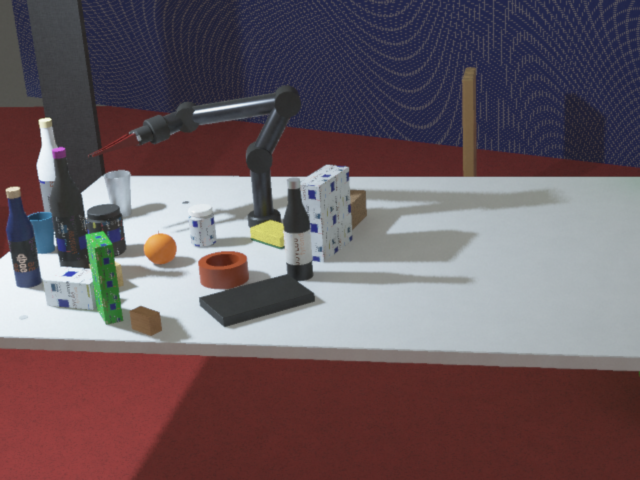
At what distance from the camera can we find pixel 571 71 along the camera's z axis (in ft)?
17.52

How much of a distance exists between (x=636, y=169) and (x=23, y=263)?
12.155 feet

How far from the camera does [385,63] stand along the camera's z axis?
5.94 m

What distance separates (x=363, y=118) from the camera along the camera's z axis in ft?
20.17

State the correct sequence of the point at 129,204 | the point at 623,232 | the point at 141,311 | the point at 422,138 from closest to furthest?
the point at 141,311 < the point at 623,232 < the point at 129,204 < the point at 422,138

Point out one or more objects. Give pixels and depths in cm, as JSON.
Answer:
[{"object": "box", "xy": [104, 277], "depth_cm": 216.5}]

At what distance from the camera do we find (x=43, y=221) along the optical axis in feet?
8.45

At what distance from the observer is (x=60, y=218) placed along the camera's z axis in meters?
2.41

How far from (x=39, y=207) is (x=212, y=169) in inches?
37.96

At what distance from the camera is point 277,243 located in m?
2.54

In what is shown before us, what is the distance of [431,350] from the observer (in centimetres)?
200.6

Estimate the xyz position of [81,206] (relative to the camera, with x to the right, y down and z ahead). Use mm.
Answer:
(-553, -78, 2424)

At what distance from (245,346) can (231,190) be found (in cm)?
99.3

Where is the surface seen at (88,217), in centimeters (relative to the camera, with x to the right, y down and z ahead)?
(-56.2, -5.5, 253.8)

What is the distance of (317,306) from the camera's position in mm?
2223

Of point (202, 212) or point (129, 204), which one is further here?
point (129, 204)

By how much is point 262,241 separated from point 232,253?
190mm

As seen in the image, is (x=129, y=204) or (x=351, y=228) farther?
(x=129, y=204)
